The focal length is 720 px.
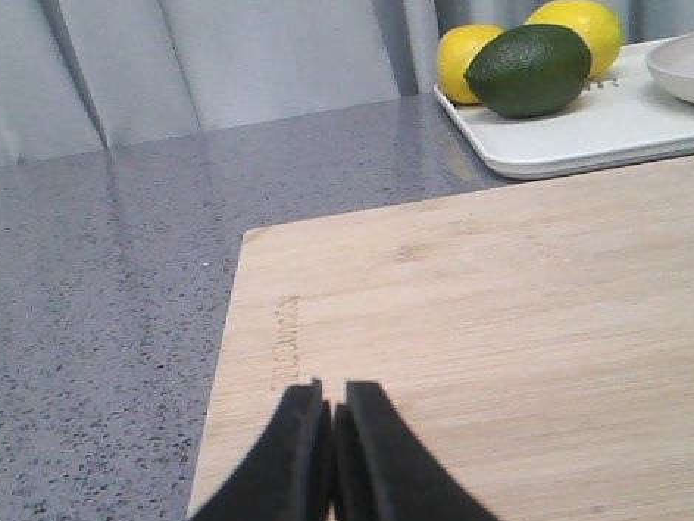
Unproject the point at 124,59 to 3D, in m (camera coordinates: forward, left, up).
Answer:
(0.616, 0.189, 0.170)

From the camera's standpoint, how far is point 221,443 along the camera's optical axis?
21.5 centimetres

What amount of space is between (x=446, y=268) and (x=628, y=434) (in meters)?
0.12

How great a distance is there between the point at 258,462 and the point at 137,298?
0.926 ft

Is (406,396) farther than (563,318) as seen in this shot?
No

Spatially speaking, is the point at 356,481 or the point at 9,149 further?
the point at 9,149

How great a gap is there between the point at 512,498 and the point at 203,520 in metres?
0.12

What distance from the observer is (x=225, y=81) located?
0.64m

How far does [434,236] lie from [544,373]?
0.12 meters

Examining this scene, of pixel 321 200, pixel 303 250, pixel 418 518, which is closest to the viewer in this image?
pixel 418 518

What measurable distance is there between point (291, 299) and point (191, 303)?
7.1cm

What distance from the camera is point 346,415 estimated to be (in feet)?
0.36

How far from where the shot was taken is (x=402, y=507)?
7.7 cm

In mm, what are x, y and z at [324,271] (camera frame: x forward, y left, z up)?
(312, 10, -5)

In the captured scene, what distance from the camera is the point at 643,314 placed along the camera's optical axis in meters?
0.25

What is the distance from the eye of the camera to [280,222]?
0.42 meters

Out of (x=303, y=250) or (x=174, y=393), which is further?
(x=303, y=250)

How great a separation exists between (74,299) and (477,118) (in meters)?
0.31

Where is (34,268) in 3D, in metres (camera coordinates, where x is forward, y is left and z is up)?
(0.413, 0.179, -0.005)

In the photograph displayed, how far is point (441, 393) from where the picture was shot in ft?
0.73

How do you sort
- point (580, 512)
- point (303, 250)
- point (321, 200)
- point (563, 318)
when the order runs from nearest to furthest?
point (580, 512) → point (563, 318) → point (303, 250) → point (321, 200)

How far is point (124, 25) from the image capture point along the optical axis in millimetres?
605

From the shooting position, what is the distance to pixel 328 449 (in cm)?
11.1
